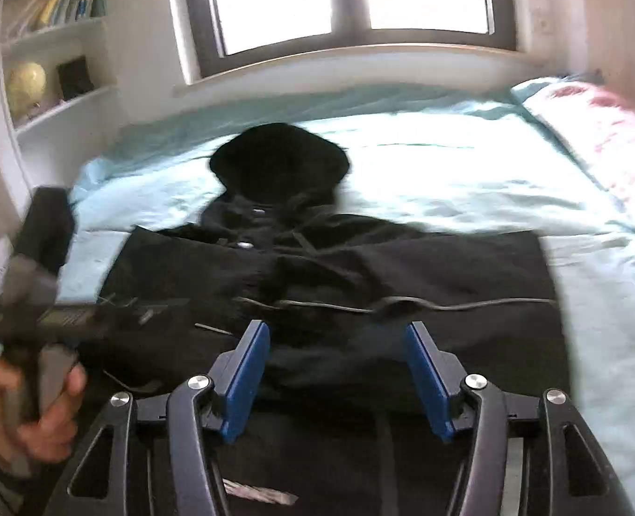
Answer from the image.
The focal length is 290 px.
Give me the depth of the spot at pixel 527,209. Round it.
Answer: 36cm
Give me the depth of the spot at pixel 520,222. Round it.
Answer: 34cm
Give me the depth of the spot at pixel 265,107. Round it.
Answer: 86cm
